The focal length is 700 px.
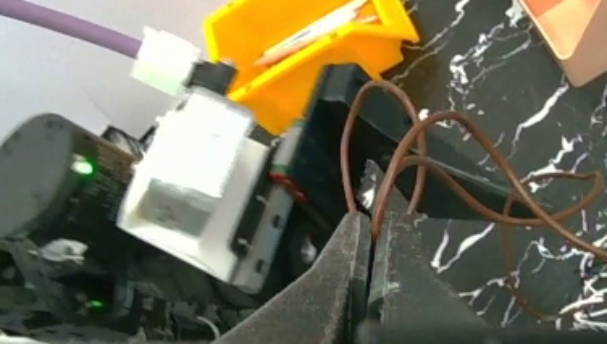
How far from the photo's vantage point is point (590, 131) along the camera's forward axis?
0.50 m

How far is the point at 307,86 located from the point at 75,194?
14.14 inches

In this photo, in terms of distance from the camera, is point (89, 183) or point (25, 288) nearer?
point (89, 183)

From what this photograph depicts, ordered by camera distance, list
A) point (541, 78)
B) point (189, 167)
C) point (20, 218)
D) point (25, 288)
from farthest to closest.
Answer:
point (541, 78) > point (25, 288) > point (20, 218) > point (189, 167)

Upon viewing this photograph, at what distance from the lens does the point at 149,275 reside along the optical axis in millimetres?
333

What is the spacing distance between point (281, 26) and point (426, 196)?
0.40m

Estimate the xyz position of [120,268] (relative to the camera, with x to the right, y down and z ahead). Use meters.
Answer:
(-0.078, 0.042, 0.322)

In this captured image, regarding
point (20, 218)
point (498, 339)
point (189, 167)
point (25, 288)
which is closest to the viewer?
point (498, 339)

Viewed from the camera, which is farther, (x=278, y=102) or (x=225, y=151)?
(x=278, y=102)

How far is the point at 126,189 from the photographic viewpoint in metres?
0.30

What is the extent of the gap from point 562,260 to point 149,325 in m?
0.28

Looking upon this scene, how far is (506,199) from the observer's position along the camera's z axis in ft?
1.05

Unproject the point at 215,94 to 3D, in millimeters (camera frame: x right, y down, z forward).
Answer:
(-29, -27, 247)

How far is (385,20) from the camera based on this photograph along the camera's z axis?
60.3 cm

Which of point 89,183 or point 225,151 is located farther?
point 89,183

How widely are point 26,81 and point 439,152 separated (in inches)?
21.56

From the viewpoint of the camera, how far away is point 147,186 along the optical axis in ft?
0.81

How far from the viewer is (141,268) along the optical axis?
0.33 meters

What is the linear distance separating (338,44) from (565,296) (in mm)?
275

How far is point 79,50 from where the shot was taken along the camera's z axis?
2.462ft

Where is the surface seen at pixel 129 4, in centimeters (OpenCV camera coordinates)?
(-17.4, -17.3, 74.6)

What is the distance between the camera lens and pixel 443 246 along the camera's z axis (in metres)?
0.53

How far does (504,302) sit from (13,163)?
12.97 inches
